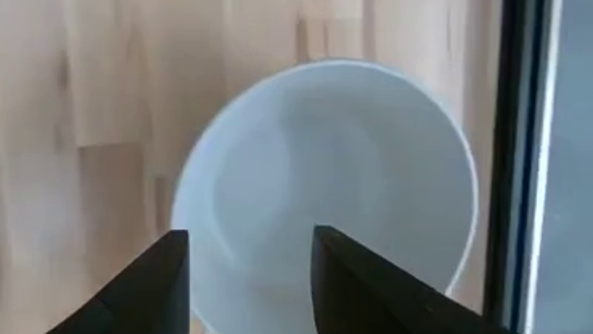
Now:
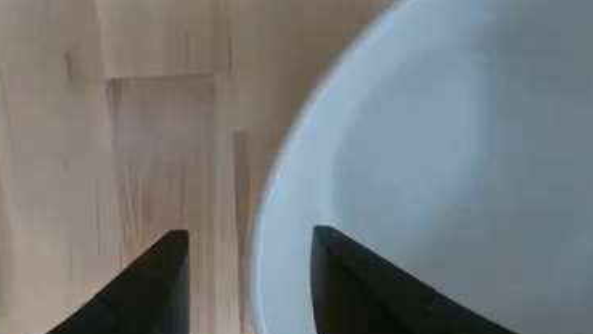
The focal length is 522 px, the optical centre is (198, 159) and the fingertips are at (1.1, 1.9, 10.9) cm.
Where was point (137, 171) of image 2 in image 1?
[95, 203]
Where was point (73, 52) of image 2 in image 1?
[59, 127]
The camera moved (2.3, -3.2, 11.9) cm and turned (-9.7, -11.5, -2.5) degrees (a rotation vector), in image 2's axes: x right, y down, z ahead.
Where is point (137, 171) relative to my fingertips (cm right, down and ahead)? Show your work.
Match in image 1: (95, 203)
Lens distortion: small
With the camera's turn undone = (95, 203) rotated by (9.7, 11.5, 2.5) degrees = (201, 112)
Shift in x = 201 - 137 = 64 px
Pixels from centre = 201 - 198 = 3 px
Depth = (focal length · move right - pixels from centre · move ahead) / shift = (522 · 2.3 - 3 · 11.9) / 64 = (1200.6 - 35.7) / 64 = 1164.9 / 64 = 18.2 cm
Right of the camera = (x - centre x) · depth / focal length = (137 - 198) · 18.2 / 522 = -2.1 cm
Down from the camera = (y - centre y) · depth / focal length = (171 - 159) · 18.2 / 522 = 0.4 cm
From the fingertips = (right, down, depth) - fingertips = (-2.1, 0.4, 18.2) - (1.1, 1.9, 10.9) = (-3.2, -1.5, 7.3) cm
Between the fingers? no
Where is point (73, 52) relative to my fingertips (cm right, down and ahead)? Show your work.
Match in image 1: (59, 127)
Lens distortion: small
With the camera's turn undone = (59, 127) rotated by (9.7, 11.5, 2.5) degrees = (168, 35)
Shift in x = 168 - 73 = 95 px
Pixels from centre = 168 - 198 = -30 px
Depth = (focal length · move right - pixels from centre · move ahead) / shift = (522 · 2.3 - (-30) · 11.9) / 95 = (1200.6 - (-357)) / 95 = 1557.6 / 95 = 16.4 cm
Right of the camera = (x - centre x) · depth / focal length = (73 - 198) · 16.4 / 522 = -3.9 cm
Down from the camera = (y - centre y) · depth / focal length = (52 - 159) · 16.4 / 522 = -3.4 cm
From the fingertips = (right, down, depth) - fingertips = (-3.9, -3.4, 16.4) - (1.1, 1.9, 10.9) = (-5.0, -5.3, 5.5) cm
Between the fingers? no
